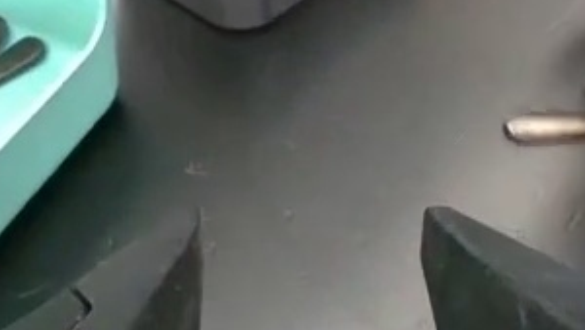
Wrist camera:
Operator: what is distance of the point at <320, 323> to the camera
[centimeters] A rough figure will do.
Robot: Somewhere near 23 cm.
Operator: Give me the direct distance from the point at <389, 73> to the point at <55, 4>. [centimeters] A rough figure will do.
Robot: That's roughly 17 cm.
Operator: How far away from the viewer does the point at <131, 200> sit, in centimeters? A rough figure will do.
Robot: Around 27 cm.
